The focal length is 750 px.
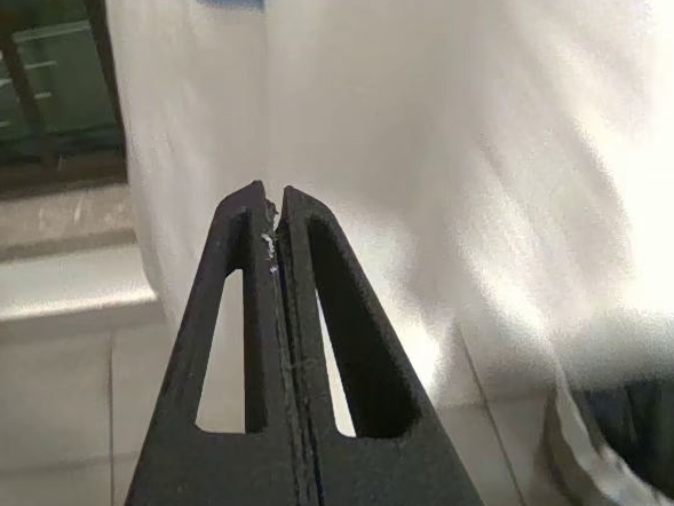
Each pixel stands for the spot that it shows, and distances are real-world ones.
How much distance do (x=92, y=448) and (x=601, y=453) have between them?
0.74 metres

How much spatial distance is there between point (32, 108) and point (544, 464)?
92.4cm

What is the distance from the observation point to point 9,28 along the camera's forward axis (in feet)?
3.04

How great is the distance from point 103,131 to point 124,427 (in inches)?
18.97

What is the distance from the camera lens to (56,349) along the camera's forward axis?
1257mm

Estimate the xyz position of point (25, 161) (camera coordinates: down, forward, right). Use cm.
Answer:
(-14.3, 109.5, -48.1)

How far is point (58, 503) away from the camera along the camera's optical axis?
1.11m

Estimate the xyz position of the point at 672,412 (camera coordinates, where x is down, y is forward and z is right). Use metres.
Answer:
(0.178, 0.914, 0.369)

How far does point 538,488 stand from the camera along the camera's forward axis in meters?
1.16

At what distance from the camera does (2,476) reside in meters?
1.12

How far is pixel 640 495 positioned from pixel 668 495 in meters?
0.06

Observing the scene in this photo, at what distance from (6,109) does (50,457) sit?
1.828ft

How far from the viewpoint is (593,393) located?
919 millimetres

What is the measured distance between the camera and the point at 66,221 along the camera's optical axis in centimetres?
109.9

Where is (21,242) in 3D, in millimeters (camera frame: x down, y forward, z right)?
(-18, 1077, -480)

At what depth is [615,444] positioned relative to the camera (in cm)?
90.8

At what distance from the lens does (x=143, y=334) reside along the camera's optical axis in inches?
50.58
